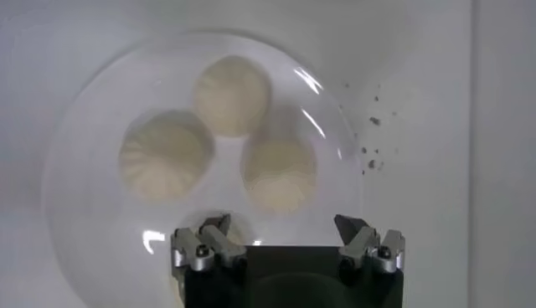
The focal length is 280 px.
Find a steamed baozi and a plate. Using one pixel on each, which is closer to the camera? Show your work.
Steamed baozi: pixel (230, 94), depth: about 30.4 cm
Plate: pixel (85, 160), depth: about 26.4 cm
Comparison: 26.4 < 30.4
Closer to the camera: plate
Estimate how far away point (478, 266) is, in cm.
36.1
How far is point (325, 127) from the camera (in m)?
0.323
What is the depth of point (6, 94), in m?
0.268
